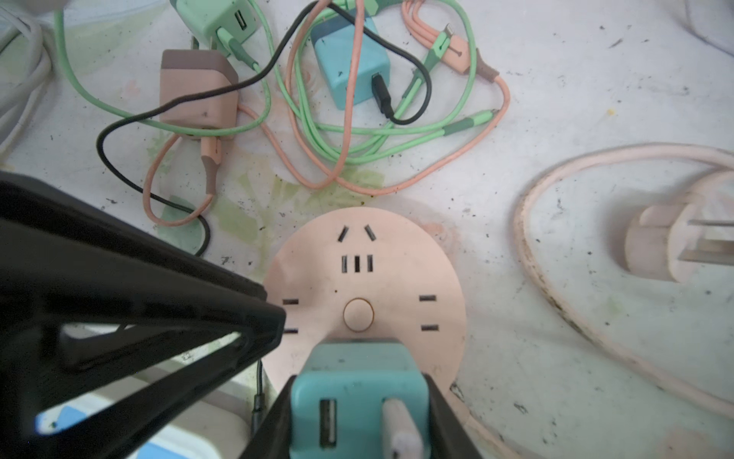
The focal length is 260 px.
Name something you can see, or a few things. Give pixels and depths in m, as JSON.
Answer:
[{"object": "round pink socket", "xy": [388, 278], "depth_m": 0.123}, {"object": "teal charger plug", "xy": [358, 377], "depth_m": 0.074}]

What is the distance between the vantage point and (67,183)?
0.632 ft

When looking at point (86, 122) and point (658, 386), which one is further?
point (86, 122)

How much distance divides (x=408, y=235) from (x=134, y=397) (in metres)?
0.111

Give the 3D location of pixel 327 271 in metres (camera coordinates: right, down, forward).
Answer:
(-0.016, 0.013, 0.126)

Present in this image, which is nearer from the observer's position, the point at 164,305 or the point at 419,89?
the point at 164,305

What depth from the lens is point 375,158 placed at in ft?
0.534

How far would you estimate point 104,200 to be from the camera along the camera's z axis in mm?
186

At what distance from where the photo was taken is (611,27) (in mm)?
174

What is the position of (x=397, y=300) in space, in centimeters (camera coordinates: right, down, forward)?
(1.8, 2.6, 12.1)

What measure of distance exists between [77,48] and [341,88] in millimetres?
246

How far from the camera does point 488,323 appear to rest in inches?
5.67

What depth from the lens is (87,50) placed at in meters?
0.219

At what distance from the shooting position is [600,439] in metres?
0.128

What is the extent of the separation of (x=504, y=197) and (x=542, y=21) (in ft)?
0.417

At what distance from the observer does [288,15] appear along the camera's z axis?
0.205 metres

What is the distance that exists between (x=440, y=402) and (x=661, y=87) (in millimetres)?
232
